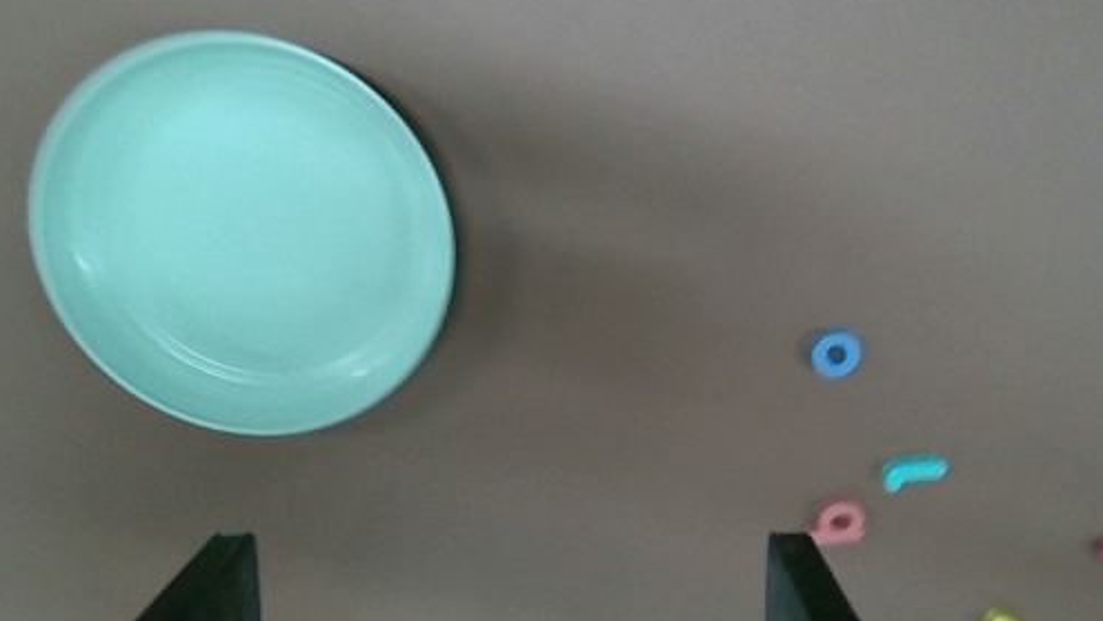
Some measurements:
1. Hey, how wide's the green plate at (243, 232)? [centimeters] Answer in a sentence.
The real-world width of the green plate at (243, 232) is close to 20.0 centimeters.
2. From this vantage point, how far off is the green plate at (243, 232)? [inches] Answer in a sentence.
The depth of the green plate at (243, 232) is 16.8 inches.
